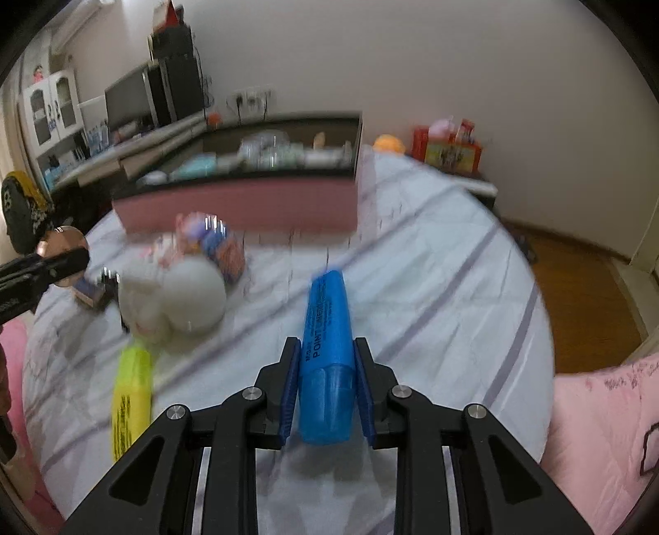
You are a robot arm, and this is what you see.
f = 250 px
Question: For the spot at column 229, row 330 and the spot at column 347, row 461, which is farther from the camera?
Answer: The spot at column 229, row 330

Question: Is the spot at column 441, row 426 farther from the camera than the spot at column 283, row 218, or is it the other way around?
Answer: The spot at column 283, row 218

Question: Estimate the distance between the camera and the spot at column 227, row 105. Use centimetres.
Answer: 111.2 cm

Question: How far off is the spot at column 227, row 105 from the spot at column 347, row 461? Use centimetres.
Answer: 158.7 cm

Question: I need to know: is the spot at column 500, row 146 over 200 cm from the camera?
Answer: No

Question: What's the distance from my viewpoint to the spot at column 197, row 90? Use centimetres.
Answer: 95.4 cm

